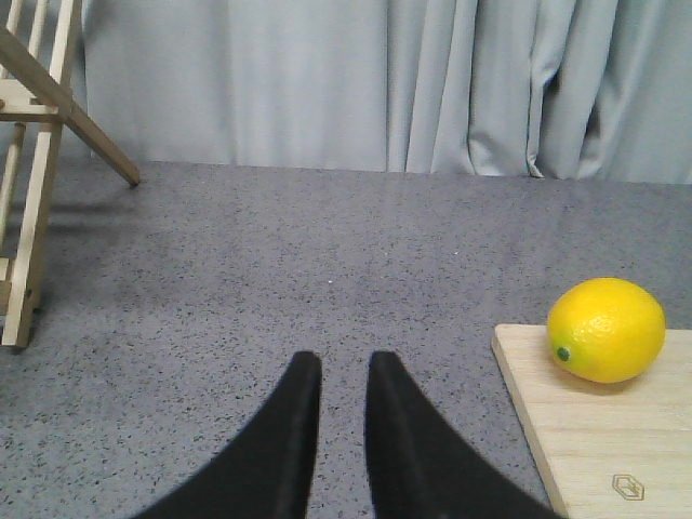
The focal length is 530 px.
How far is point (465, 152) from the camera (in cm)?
69.6
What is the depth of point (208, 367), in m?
0.386
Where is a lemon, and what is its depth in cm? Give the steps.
Position in the image: (607, 323)
Edges: (606, 278), (606, 382)
Apparent span = 382 - 278 = 104 px
Actual span ~ 6.9 cm
Depth = focal length * actual span / apparent span = 530 * 6.9 / 104 = 35.2 cm
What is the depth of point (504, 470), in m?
0.326
